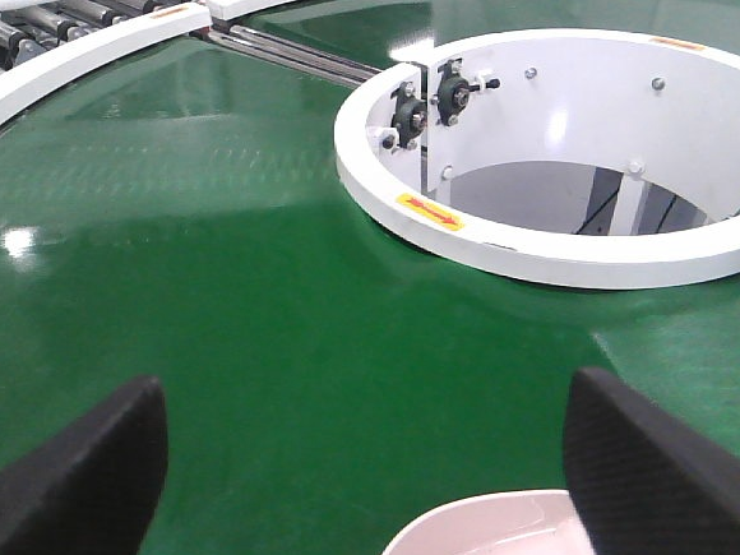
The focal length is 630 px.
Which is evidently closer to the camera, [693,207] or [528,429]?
[528,429]

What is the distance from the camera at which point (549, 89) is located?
41.02 inches

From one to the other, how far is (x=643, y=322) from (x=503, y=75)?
60.5 centimetres

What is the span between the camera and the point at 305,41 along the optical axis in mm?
1159

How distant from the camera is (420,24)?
3.979 feet

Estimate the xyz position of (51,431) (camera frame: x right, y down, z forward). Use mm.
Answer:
(-239, 116, 479)

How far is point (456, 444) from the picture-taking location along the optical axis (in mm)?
458

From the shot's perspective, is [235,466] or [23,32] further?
[23,32]

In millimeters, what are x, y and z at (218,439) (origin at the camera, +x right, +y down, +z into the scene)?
(-111, 119, 467)

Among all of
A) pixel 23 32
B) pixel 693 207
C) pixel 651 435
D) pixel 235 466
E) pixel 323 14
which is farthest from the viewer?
pixel 23 32

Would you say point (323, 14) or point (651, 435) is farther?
point (323, 14)

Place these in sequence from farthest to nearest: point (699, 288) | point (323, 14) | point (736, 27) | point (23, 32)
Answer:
1. point (23, 32)
2. point (323, 14)
3. point (736, 27)
4. point (699, 288)

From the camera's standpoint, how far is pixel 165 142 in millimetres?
847

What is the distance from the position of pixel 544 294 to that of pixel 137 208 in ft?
1.500

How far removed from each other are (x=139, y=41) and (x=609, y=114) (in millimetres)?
826

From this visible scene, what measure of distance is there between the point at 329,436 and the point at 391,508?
0.236 feet

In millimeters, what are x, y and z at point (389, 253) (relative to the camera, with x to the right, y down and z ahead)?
(20, -24, 634)

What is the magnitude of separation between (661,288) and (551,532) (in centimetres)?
27.1

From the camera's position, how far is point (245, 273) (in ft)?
2.029

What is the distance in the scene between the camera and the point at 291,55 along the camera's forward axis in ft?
3.604

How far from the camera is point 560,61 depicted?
40.11 inches

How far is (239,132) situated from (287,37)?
407mm

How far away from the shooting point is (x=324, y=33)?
1.187 meters
